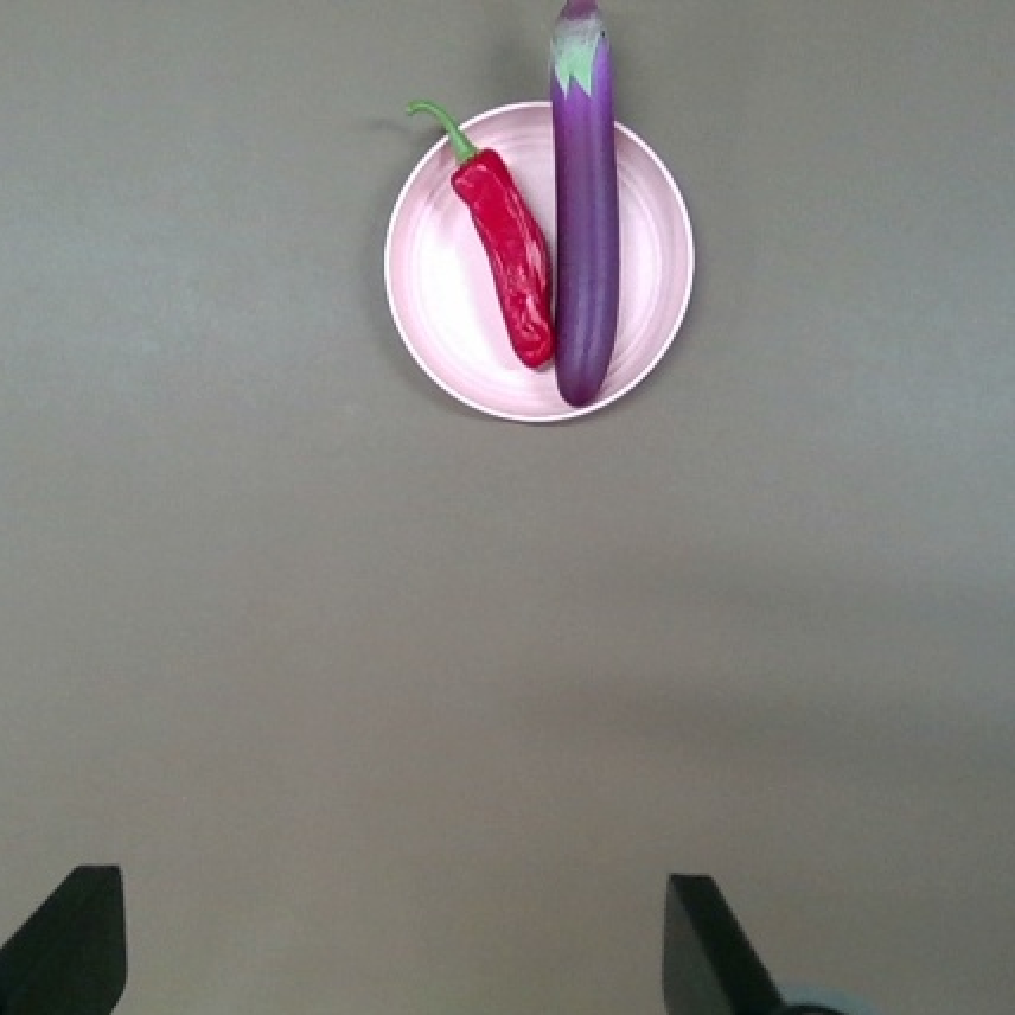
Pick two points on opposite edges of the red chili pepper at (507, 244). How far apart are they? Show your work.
True span ≈ 15.6 cm
Opposite edges: (452, 118), (554, 350)
Span in the image = sqrt((554 - 452)^2 + (350 - 118)^2) = 253 px
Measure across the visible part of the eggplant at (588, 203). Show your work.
True span ≈ 3.7 cm
Opposite edges: (555, 204), (617, 203)
Span in the image = sqrt((617 - 555)^2 + (204 - 203)^2) = 62 px
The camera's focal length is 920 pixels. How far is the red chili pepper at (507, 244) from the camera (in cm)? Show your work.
Depth = focal length * true span / span in the image = 920 * 15.6 / 253 = 56.7 cm
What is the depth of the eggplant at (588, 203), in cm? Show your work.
Depth = focal length * true span / span in the image = 920 * 3.7 / 62 = 54.9 cm
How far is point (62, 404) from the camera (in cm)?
63.1
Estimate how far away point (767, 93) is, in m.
0.59
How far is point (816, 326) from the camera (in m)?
0.61
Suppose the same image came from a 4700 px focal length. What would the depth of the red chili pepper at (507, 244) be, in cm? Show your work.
Depth = focal length * true span / span in the image = 4700 * 15.6 / 253 = 289.8 cm
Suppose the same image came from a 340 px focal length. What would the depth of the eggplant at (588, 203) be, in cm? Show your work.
Depth = focal length * true span / span in the image = 340 * 3.7 / 62 = 20.3 cm
